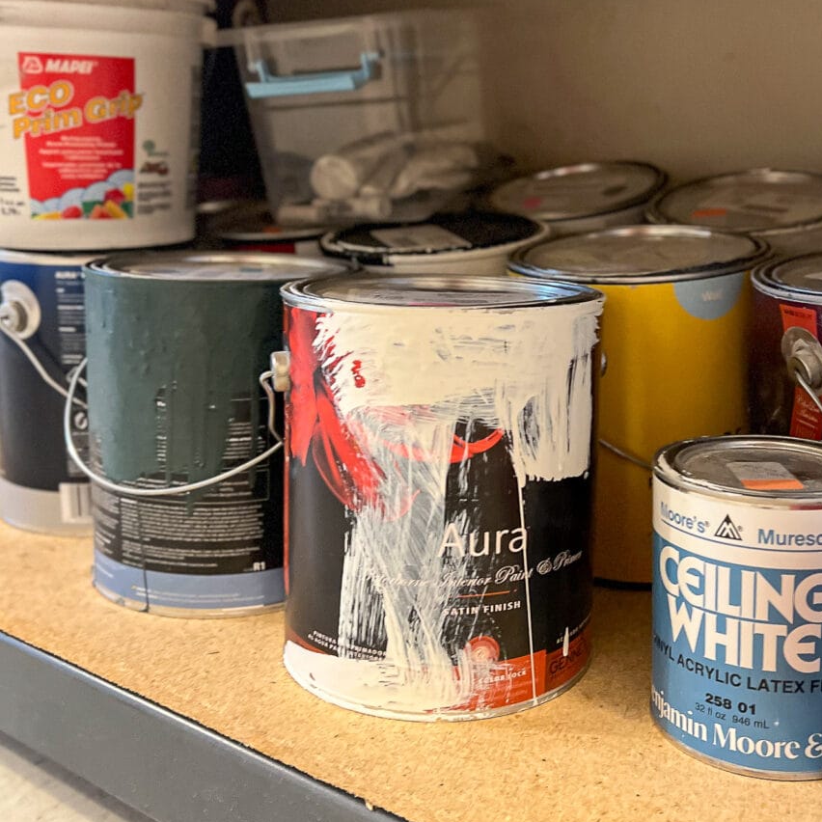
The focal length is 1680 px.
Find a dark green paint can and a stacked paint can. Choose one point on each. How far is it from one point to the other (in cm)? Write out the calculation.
Dark green paint can: at (186, 426), depth ≈ 91.1 cm
Stacked paint can: at (439, 490), depth ≈ 79.9 cm
Offset across the image ≈ 14.3 cm
Depth offset = 91.1 - 79.9 = 11.2 cm
Straight-line distance = sqrt(offset across the image^2 + depth offset^2) = sqrt(14.3^2 + 11.2^2) = 18.2 cm
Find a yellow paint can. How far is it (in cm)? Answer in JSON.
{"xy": [656, 360], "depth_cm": 91.6}
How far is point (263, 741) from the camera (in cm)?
81.1
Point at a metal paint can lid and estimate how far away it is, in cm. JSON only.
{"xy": [435, 292], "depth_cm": 90.7}
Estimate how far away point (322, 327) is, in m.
0.81
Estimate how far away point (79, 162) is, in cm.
102.4
